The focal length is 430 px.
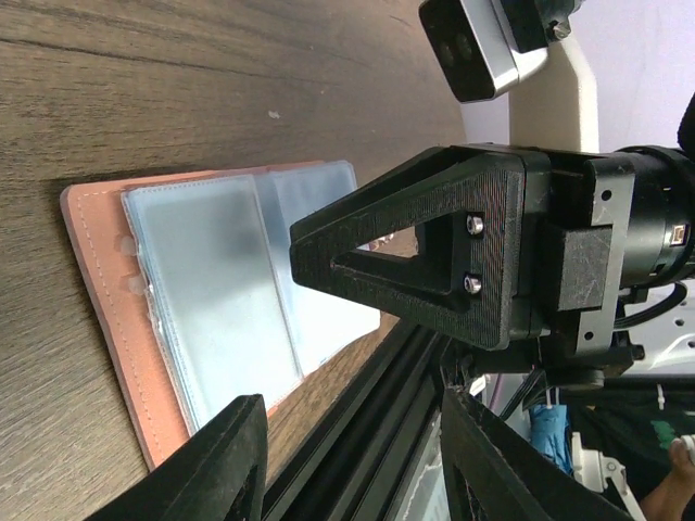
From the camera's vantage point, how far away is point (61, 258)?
0.401ft

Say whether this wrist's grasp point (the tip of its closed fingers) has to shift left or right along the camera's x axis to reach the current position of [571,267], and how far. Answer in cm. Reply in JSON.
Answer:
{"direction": "right", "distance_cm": 6.6}

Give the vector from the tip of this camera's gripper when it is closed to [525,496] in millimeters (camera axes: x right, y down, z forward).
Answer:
(22, -5, -40)

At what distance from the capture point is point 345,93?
30.0cm

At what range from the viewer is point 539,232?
137 millimetres

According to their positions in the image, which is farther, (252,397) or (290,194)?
(290,194)

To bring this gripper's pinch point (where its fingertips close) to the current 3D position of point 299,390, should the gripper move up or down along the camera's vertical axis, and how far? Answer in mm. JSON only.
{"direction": "down", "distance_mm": 28}

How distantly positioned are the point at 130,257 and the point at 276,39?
0.527ft

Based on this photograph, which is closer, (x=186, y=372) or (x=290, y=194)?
(x=186, y=372)

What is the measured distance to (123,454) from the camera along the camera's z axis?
0.131 meters

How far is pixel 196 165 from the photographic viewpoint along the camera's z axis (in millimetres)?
171

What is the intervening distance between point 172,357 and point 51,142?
0.074m

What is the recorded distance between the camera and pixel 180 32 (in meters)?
0.173

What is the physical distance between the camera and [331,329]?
21.5 cm

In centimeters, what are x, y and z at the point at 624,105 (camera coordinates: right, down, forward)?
(38.0, -22.0, 58.5)

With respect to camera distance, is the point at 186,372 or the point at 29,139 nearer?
the point at 29,139

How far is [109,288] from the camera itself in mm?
128

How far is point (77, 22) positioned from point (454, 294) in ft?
0.506

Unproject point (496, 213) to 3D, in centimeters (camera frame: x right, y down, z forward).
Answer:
(4.5, -1.6, 13.3)

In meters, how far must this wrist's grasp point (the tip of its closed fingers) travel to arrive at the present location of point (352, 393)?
0.171

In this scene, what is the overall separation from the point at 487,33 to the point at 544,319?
0.098m

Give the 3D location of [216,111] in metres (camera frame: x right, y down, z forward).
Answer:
(-0.059, -0.067, 0.185)

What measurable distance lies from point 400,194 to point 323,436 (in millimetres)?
146

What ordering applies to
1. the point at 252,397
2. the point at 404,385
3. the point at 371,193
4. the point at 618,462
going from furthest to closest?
the point at 618,462
the point at 404,385
the point at 371,193
the point at 252,397

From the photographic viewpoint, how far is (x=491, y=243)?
0.448ft

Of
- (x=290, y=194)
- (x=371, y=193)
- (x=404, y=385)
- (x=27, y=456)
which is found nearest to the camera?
(x=27, y=456)

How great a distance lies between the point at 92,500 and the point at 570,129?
0.634 feet
